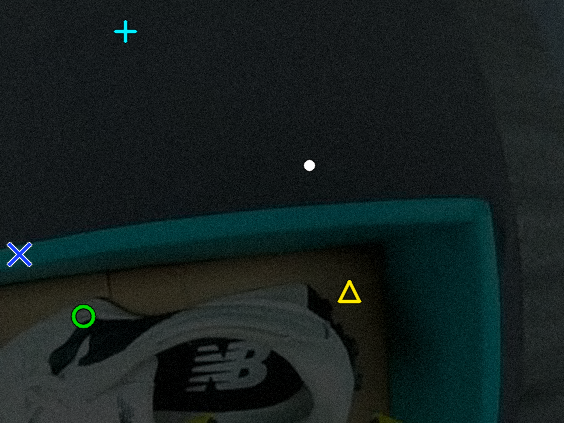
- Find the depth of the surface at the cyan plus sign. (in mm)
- Approx. 296 mm.
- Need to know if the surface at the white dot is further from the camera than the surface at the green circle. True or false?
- True.
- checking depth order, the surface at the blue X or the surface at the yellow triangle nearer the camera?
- The surface at the blue X.
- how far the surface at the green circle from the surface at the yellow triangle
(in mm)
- Approx. 194 mm.
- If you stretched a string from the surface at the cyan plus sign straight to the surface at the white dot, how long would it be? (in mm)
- Approx. 232 mm.
